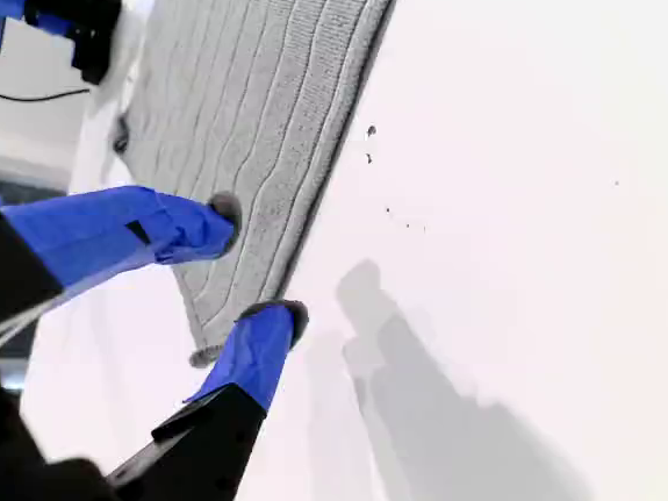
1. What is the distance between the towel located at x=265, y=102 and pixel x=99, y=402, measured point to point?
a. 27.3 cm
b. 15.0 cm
a.
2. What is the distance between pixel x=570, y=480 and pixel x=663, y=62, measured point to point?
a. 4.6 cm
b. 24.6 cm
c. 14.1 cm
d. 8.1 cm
d.
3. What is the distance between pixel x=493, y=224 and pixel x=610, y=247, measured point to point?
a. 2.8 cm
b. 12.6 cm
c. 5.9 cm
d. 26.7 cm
a.
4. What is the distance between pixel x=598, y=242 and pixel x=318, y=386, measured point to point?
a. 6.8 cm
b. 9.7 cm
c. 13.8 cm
b.
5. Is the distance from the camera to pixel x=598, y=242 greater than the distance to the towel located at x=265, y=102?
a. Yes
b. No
b.
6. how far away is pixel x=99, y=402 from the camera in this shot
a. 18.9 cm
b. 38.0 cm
b.
